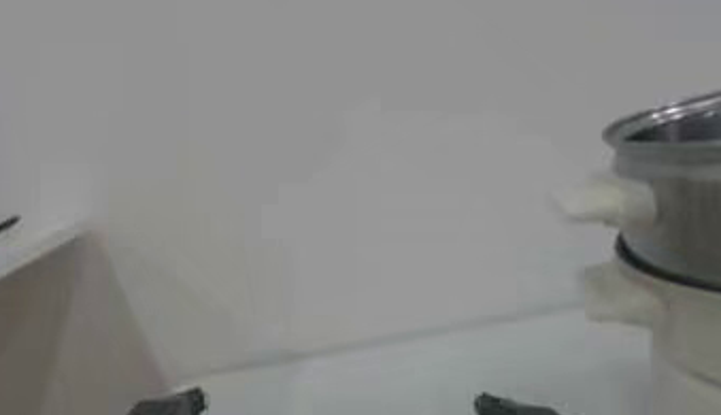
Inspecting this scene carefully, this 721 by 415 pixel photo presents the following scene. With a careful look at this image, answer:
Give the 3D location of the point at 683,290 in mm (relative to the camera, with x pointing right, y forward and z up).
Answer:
(170, 378, -44)

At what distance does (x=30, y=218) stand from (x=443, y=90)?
489 mm

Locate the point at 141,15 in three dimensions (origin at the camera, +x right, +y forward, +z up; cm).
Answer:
(-23.7, 74.9, 20.6)

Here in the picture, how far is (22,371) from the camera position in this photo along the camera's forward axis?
81.4 cm

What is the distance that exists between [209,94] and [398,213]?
243 mm

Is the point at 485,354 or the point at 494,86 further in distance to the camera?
the point at 494,86

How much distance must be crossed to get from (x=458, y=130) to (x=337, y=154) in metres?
0.131

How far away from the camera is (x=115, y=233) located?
2.575 ft

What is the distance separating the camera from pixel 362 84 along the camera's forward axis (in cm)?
75.1

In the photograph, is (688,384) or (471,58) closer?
(688,384)

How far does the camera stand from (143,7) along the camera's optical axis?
2.453 ft

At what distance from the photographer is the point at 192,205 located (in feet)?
2.548

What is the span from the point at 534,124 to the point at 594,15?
0.401 feet

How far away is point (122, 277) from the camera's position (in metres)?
0.792

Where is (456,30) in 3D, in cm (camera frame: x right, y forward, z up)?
(9.8, 74.1, 18.3)

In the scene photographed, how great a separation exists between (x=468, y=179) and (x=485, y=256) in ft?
0.282

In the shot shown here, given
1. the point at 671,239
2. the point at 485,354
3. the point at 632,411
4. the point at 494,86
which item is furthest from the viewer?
the point at 494,86

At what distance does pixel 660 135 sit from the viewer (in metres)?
0.501

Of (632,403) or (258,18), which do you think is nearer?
(632,403)

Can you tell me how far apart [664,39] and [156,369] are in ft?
2.171

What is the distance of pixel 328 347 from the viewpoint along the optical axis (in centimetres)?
79.2

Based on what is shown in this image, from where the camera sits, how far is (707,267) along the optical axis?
369 millimetres

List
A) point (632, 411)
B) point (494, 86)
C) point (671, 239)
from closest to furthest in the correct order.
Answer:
point (671, 239) → point (632, 411) → point (494, 86)
